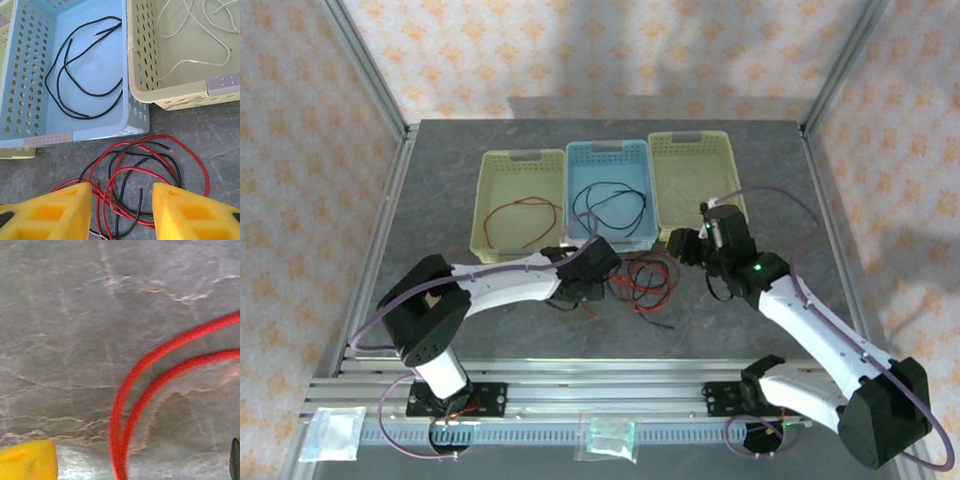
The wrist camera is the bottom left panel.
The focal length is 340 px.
Prompt: Q: distance between the surface at (238, 327) and the surface at (32, 444), in cm? Number only.
Response: 7.5

Prompt: What depth does the camera see the surface at (32, 444) at, in cm? Number only.
Response: 8.9

Prompt: Work out how far the surface at (222, 429) is from the camera's viewpoint. Answer in cm. Number only.
Response: 12.1

Prompt: How far is the surface at (8, 285) located from the surface at (54, 279), in cm? Number only.
Response: 1.5

